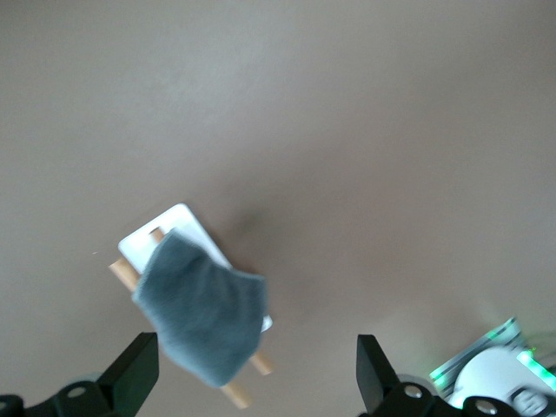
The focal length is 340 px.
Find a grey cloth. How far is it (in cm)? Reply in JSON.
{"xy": [205, 308], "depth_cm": 39.1}
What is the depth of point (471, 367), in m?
0.628
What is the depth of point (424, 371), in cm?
62.7
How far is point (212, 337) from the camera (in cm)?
38.6
